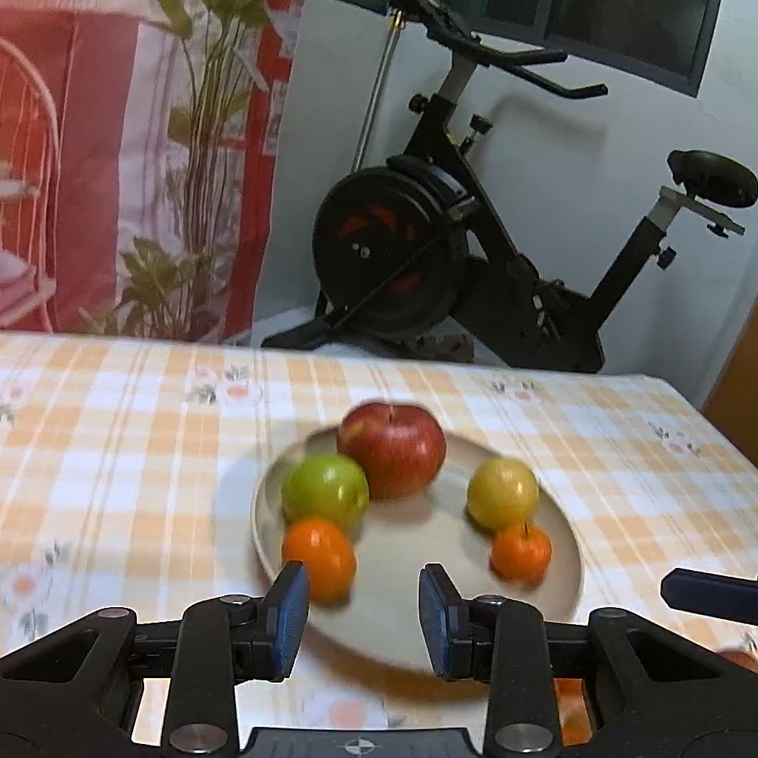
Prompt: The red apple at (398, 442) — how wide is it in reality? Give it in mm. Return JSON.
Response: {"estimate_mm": 53}

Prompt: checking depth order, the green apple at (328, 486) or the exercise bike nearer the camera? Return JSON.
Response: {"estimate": "green apple"}

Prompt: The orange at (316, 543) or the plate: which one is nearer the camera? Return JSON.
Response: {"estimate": "orange"}

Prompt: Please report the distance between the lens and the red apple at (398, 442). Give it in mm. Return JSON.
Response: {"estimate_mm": 320}

